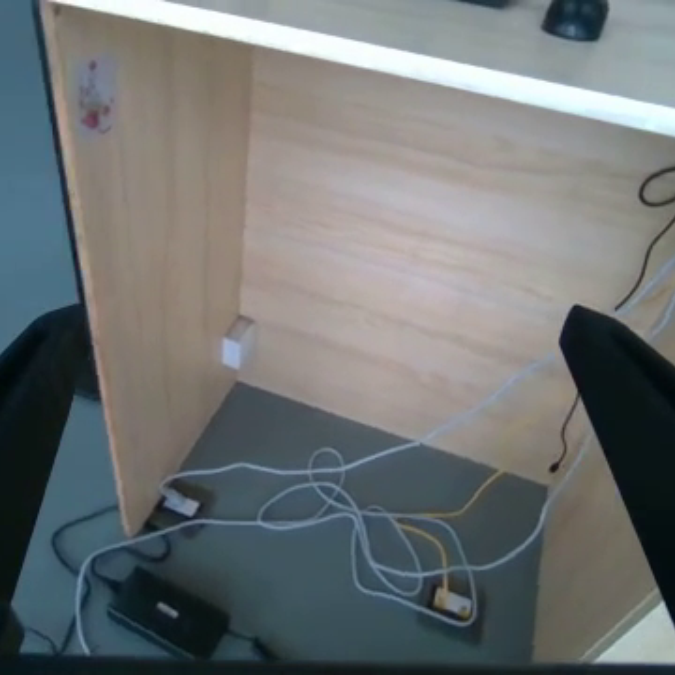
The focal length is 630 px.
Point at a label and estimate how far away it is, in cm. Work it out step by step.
Location: (94, 72)
Edge pixels: (96, 57), (96, 135)
Span in the image = 135 - 57 = 78 px
Physical span ~ 7.7 cm
Depth = focal length * physical span / span in the image = 630 * 7.7 / 78 = 62.2 cm
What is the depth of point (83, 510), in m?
1.203
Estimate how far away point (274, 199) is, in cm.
110.6
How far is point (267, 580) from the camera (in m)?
1.147
